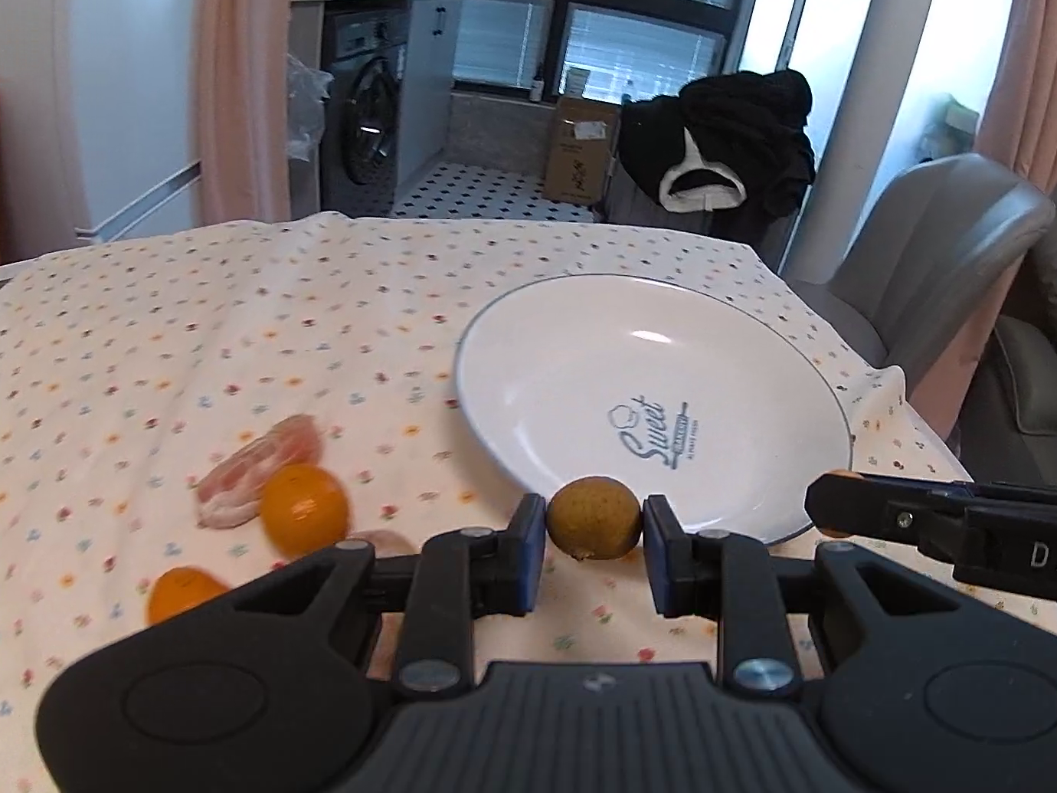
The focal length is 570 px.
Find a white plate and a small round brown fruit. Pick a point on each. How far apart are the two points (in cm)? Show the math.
White plate: pixel (527, 352), depth ≈ 30.8 cm
Small round brown fruit: pixel (593, 517), depth ≈ 14.1 cm
Gap in the image plane ≈ 6.0 cm
Depth gap = 30.8 − 14.1 = 16.7 cm
Total distance = √(gap in the image plane² + depth gap²) = √(6.0² + 16.7²) = 17.7 cm
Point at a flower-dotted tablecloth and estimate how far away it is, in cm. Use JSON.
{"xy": [182, 322], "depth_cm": 29.6}
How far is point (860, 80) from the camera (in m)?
1.039
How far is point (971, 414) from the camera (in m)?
1.160
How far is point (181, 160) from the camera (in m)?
0.816
